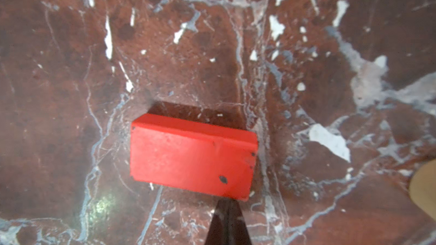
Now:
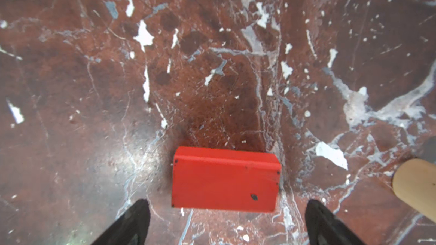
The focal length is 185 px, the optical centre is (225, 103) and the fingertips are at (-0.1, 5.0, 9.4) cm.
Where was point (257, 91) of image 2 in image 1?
[237, 54]
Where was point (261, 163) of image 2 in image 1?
[232, 141]
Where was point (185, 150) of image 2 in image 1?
[148, 117]
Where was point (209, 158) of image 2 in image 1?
[171, 129]
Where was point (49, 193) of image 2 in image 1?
[20, 150]
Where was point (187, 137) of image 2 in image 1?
[155, 104]
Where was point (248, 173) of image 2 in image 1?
[216, 151]
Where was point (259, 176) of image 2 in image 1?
[229, 156]
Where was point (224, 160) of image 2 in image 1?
[188, 133]
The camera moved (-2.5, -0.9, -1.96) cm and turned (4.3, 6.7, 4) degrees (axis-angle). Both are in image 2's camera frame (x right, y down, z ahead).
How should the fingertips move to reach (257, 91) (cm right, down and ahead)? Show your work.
Match in image 1: (237, 54)
Lens distortion: small
With the camera's turn undone = (237, 54) rotated by (-4.3, -6.7, -4) degrees = (212, 69)
Shift in x = 212 - 257 = -45 px
Pixels from centre = 212 - 225 = -13 px
Depth = (focal length * move right - pixels from centre * move ahead) / shift = (185 * (-2.5) - (-13) * (-1.96)) / (-45) = (-462.5 - 25.48) / (-45) = -487.98 / (-45) = 10.8 cm
Right of the camera = (x - centre x) * depth / focal length = (257 - 225) * 10.8 / 185 = 1.9 cm
Down from the camera = (y - centre y) * depth / focal length = (91 - 103) * 10.8 / 185 = -0.7 cm
Offset = (right, down, depth) - fingertips = (1.9, -0.7, 10.8) - (-0.1, 5.0, 9.4) = (2.0, -5.7, 1.4) cm
Is that point where the fingertips would close? no
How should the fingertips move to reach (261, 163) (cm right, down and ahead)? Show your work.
Match in image 1: (232, 141)
Lens distortion: small
With the camera's turn undone = (232, 141) rotated by (-4.3, -6.7, -4) degrees = (213, 156)
Shift in x = 213 - 261 = -48 px
Pixels from centre = 213 - 225 = -12 px
Depth = (focal length * move right - pixels from centre * move ahead) / shift = (185 * (-2.5) - (-12) * (-1.96)) / (-48) = (-462.5 - 23.52) / (-48) = -486.02 / (-48) = 10.1 cm
Right of the camera ≈ 2.0 cm
Down from the camera ≈ 3.1 cm
Offset = (right, down, depth) - fingertips = (2.0, 3.1, 10.1) - (-0.1, 5.0, 9.4) = (2.1, -1.9, 0.7) cm
Is that point where the fingertips would close? maybe
